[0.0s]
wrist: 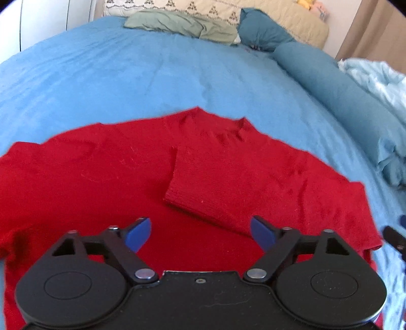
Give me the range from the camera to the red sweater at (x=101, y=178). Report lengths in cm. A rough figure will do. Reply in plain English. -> Relative to the camera, the red sweater at (x=101, y=178) sits at a depth of 15 centimetres.
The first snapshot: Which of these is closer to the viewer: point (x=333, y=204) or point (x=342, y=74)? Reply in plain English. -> Of the two, point (x=333, y=204) and point (x=342, y=74), the one nearest the camera is point (x=333, y=204).
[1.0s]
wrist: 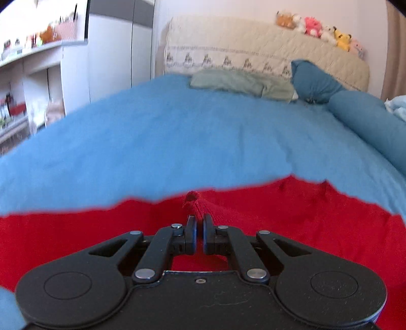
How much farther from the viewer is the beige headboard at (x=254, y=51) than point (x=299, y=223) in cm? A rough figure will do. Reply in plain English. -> Taking point (x=299, y=223) as the reference, the beige headboard at (x=254, y=51) is farther away by 92 centimetres.
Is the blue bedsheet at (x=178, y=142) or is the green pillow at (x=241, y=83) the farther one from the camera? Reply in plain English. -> Seen from the camera, of the blue bedsheet at (x=178, y=142) and the green pillow at (x=241, y=83) the further one is the green pillow.
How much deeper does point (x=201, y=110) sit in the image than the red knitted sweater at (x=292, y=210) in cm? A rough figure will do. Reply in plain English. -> The extra depth of point (x=201, y=110) over the red knitted sweater at (x=292, y=210) is 35 centimetres.
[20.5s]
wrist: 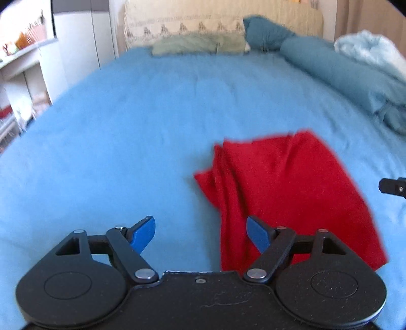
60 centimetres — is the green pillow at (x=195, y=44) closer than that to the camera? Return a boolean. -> false
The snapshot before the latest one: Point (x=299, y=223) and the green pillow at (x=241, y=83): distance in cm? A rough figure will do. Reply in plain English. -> The green pillow at (x=241, y=83) lies at a distance from point (x=299, y=223) of about 95 centimetres.
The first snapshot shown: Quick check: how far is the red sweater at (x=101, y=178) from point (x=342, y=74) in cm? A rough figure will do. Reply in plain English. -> The segment joining the red sweater at (x=101, y=178) and point (x=342, y=74) has a length of 81 centimetres.
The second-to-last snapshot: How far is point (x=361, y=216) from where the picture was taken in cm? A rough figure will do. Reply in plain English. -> The range from the camera to point (x=361, y=216) is 22 centimetres.
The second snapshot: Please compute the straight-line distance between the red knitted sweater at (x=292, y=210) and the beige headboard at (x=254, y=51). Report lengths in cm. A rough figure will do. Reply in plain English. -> As the crow flies, the red knitted sweater at (x=292, y=210) to the beige headboard at (x=254, y=51) is 136 centimetres.
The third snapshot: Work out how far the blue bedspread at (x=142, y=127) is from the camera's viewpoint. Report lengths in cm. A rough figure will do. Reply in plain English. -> Relative to the camera, the blue bedspread at (x=142, y=127) sits at a depth of 36 centimetres.
